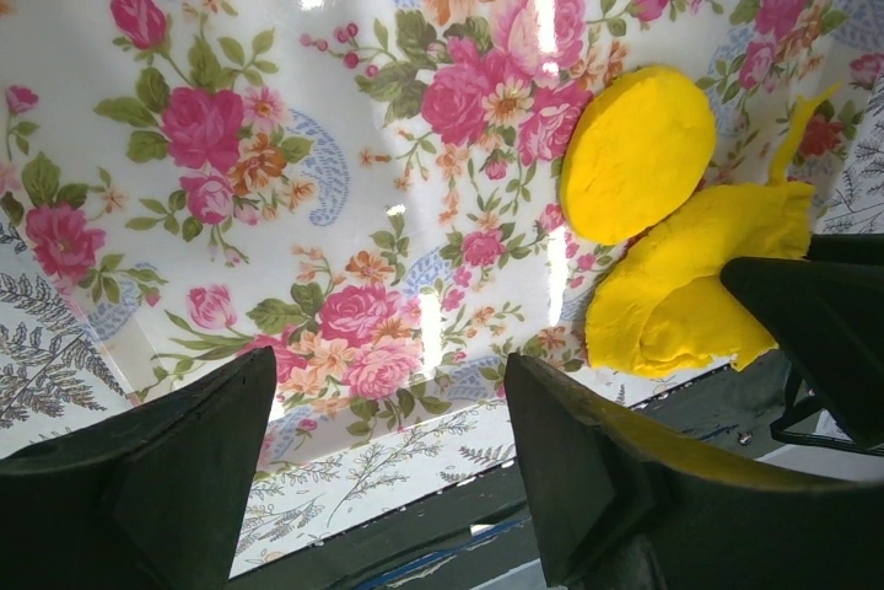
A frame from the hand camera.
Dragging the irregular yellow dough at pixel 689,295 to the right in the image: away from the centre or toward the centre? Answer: away from the centre
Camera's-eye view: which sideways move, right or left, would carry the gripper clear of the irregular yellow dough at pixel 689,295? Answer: left
